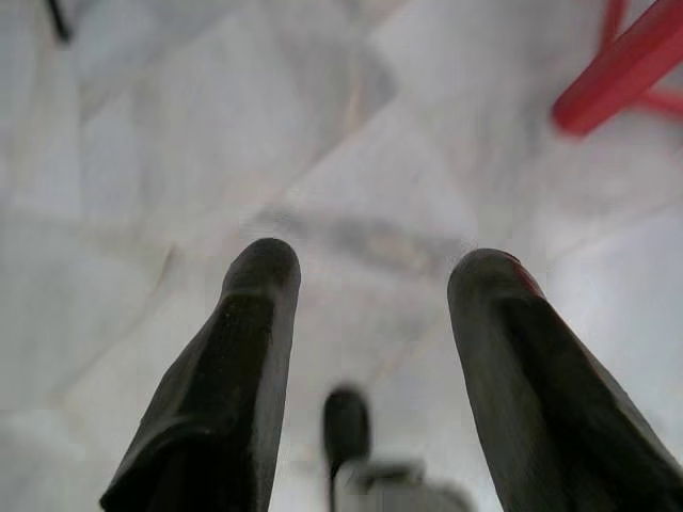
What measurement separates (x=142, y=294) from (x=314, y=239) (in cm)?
28.2

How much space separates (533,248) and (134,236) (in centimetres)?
63.9

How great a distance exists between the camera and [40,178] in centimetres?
76.9

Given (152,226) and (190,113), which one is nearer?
(152,226)

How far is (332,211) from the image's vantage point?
0.696 metres

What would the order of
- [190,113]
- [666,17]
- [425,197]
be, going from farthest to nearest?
[190,113] → [425,197] → [666,17]

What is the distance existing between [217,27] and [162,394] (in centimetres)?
91.7

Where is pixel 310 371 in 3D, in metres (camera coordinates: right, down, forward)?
(-0.051, 0.171, 0.647)

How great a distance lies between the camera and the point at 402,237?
27.07 inches

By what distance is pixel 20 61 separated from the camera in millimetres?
830

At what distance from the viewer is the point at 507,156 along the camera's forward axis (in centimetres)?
73.2

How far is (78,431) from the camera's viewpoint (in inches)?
25.17

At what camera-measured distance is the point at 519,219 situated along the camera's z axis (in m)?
0.697

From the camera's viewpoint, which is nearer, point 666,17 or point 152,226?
point 666,17

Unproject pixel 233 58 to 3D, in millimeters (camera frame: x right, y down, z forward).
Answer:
(-207, -373, 804)

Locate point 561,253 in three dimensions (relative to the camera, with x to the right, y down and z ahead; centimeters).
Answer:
(34.7, -0.7, 68.6)

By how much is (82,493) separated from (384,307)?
0.515 m

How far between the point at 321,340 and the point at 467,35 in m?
0.633

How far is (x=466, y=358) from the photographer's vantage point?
93mm

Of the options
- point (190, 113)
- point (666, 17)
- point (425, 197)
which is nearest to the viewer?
point (666, 17)

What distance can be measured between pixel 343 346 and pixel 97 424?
382 mm

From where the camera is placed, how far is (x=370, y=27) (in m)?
0.794

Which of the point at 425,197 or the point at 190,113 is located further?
the point at 190,113
